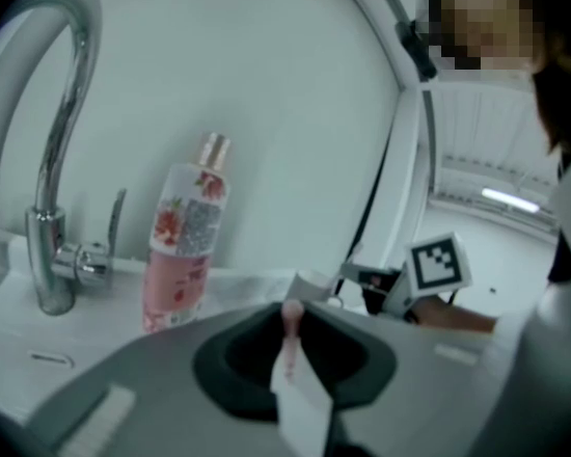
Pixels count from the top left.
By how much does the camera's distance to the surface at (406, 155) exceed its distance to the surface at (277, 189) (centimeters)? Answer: Close to 51.0 cm.
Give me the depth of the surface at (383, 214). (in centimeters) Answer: 101.7 cm.
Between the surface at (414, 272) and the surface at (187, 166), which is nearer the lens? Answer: It's the surface at (187, 166).
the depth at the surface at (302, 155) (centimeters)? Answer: 46.3 cm from the camera.
